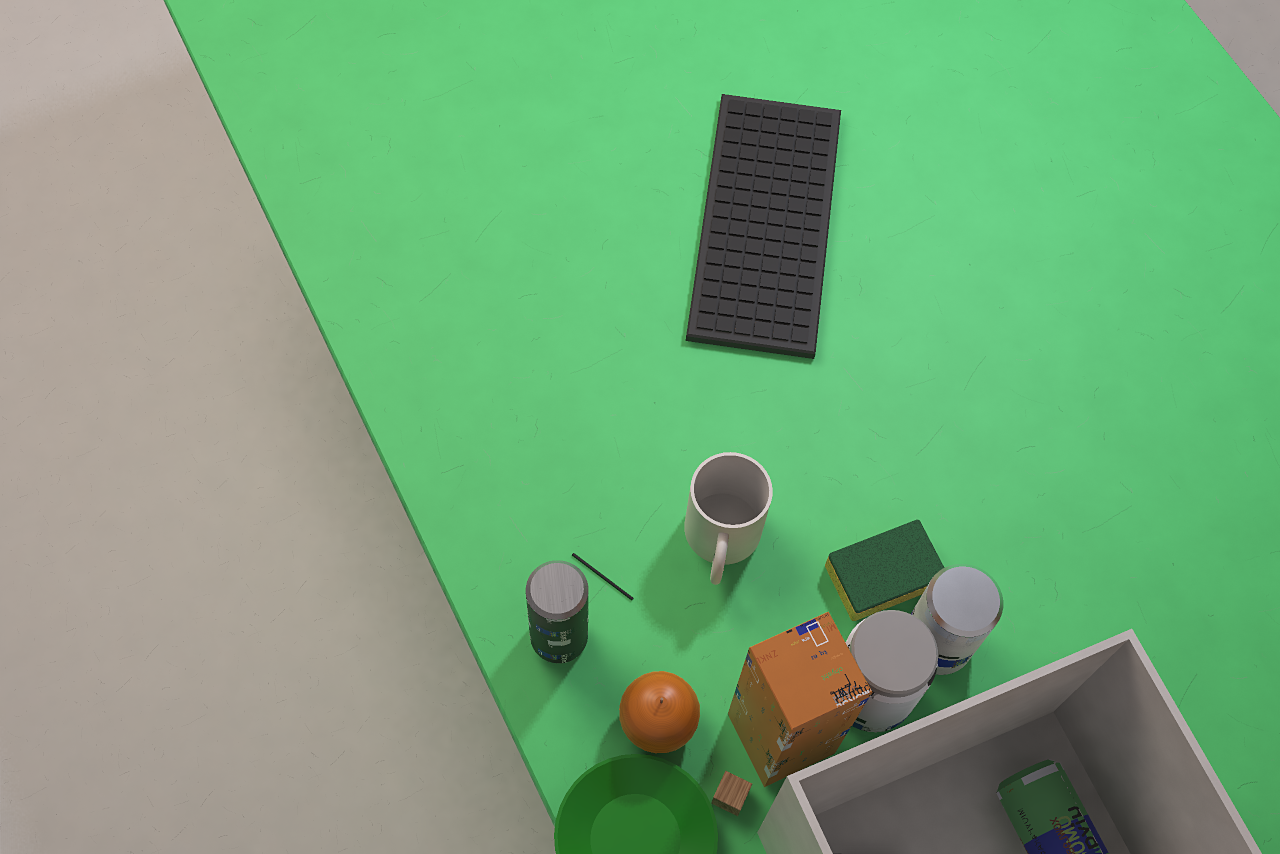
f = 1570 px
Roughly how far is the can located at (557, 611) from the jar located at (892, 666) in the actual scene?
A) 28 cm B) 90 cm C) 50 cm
A
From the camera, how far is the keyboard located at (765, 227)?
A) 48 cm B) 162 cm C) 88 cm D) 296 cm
B
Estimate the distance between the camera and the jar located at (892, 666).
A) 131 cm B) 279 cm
A
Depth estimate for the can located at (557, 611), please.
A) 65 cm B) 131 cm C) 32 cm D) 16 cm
B
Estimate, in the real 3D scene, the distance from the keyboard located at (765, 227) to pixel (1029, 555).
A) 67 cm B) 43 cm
B
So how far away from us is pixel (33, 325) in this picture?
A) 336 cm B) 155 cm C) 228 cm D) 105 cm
C
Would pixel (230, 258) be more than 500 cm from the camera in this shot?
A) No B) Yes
A
